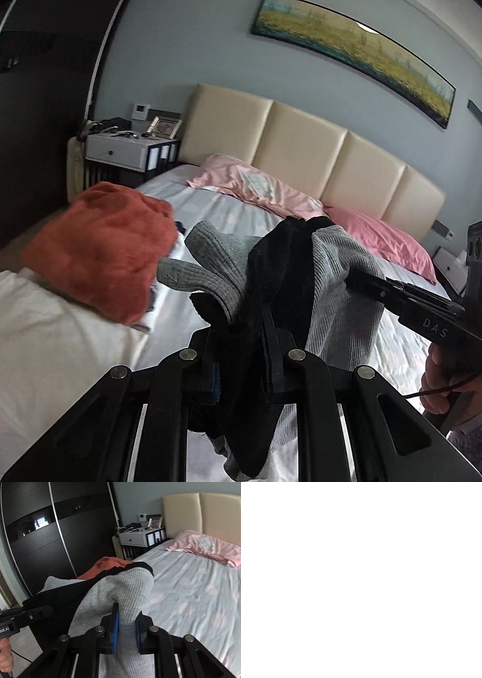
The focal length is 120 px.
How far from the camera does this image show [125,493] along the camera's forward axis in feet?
4.52

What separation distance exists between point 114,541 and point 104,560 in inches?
43.64

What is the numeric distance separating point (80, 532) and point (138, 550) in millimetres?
806

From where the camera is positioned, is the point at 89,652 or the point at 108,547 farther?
the point at 108,547

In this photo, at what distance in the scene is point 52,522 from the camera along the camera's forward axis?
1137 mm

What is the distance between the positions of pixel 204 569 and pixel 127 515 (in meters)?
1.45

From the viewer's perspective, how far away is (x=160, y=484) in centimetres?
95.4

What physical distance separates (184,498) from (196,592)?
38.35 inches

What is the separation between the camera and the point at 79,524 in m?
1.35

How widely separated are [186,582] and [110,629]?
22.23 inches

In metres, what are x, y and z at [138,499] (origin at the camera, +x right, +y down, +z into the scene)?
(0.232, -1.098, 1.304)

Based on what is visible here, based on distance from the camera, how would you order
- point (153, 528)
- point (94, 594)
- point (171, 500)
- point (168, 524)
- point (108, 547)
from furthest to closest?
1. point (108, 547)
2. point (153, 528)
3. point (168, 524)
4. point (171, 500)
5. point (94, 594)

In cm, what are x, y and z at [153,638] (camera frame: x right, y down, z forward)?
(2.1, 3.9, 6.8)

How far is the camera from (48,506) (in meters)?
1.03

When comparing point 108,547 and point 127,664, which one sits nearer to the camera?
point 127,664

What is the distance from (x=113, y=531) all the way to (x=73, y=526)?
635 millimetres

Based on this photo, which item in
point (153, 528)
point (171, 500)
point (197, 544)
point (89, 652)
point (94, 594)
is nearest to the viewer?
point (89, 652)

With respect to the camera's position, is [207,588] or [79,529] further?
[79,529]

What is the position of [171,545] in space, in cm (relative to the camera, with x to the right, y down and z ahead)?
(44.5, -30.2, 91.6)

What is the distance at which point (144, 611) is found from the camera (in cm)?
45.0

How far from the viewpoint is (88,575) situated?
1.718 ft

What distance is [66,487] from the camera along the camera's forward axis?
105.2cm

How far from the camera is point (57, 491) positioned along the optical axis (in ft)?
3.30
